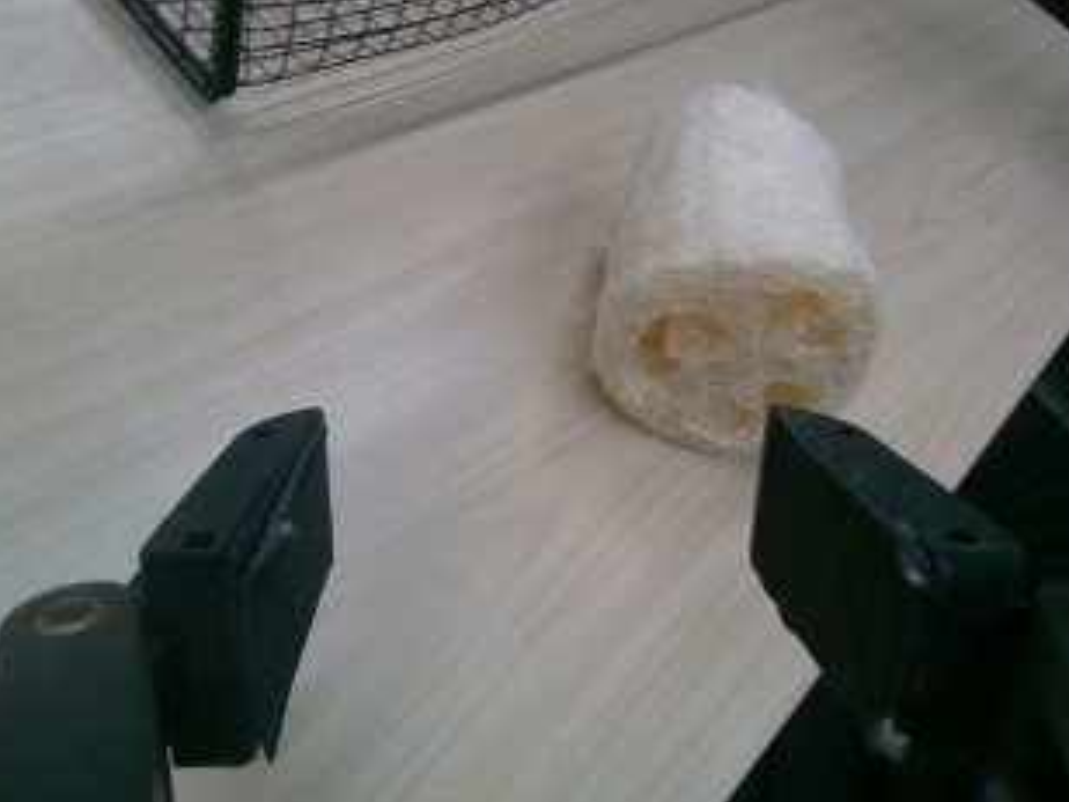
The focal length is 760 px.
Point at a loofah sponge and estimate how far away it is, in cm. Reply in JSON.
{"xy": [741, 300], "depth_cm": 16.1}
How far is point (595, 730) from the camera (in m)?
0.159
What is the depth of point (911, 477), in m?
0.080
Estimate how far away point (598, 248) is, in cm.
23.3
